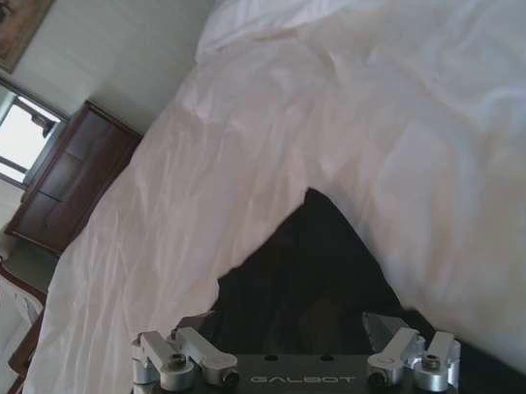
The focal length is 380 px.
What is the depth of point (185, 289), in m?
0.543
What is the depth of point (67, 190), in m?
2.734
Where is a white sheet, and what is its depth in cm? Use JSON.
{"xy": [434, 115], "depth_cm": 34.2}
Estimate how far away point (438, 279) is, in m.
0.268
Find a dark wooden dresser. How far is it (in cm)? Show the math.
Position in the image: (94, 149)
Edges: (34, 242), (114, 118)
Size in the image = √((114 − 34)² + (242 − 118)²) = 148 px
Real size ≈ 108.5 cm
Depth = focal length × real size / size in the image = 380 × 108.5 / 148 = 278.6 cm
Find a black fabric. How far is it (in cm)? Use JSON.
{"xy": [298, 297], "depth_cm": 36.6}
